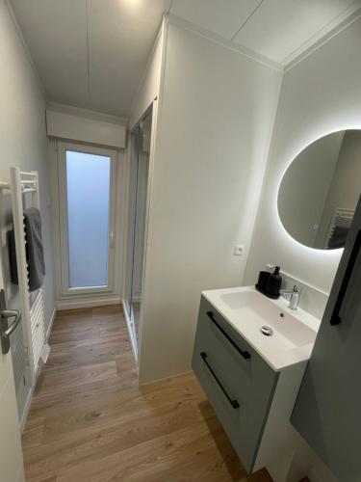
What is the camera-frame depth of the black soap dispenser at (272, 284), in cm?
137.9
